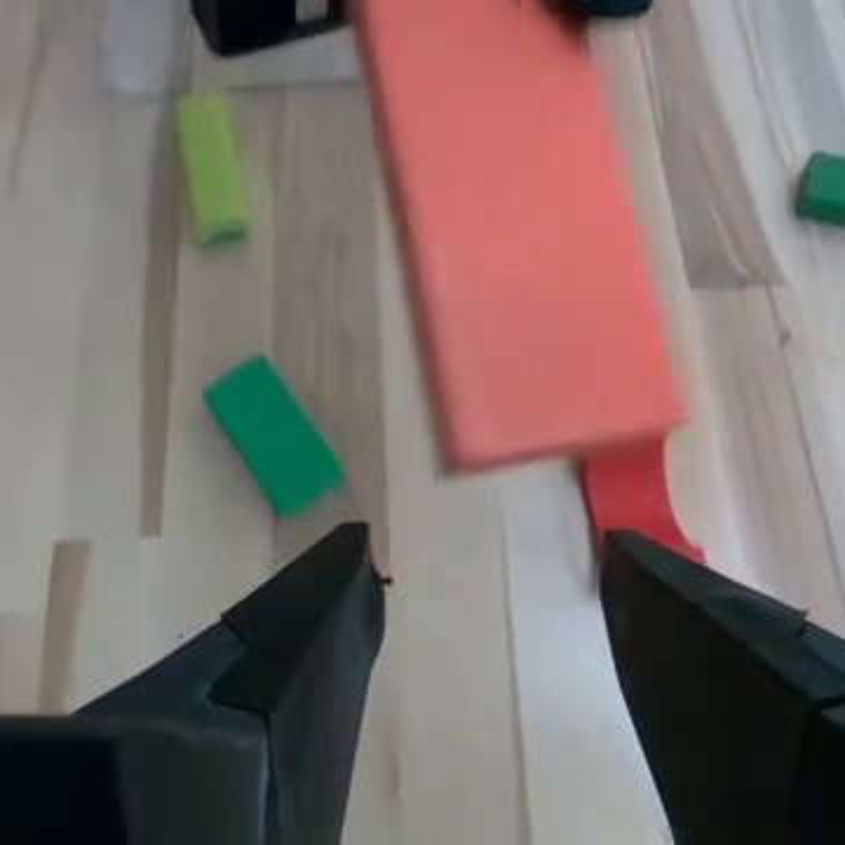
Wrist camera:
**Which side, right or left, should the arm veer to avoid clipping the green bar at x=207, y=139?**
Right

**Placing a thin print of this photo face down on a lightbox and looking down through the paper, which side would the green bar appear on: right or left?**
Right

